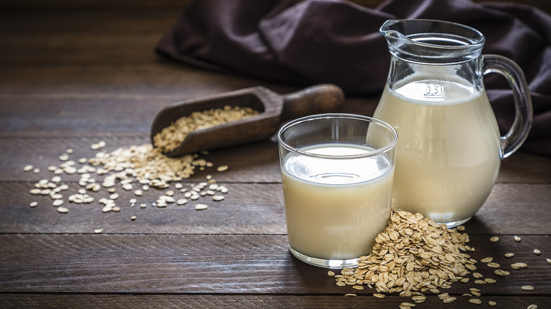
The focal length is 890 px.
1. What is the distance between the camera and the drinking glass located at (335, 185), in metres? Leave out the unit.
0.585
2. how wide the drinking glass located at (335, 185) is, in metres? Leave out the unit.
0.073
3. i wonder if the glass pitcher located at (446, 118) is wider than 0.069 m
Return a boolean.
true
4. Tell me the actual length of the glass rim located at (338, 116). Use metres. Leave out the unit.
0.080
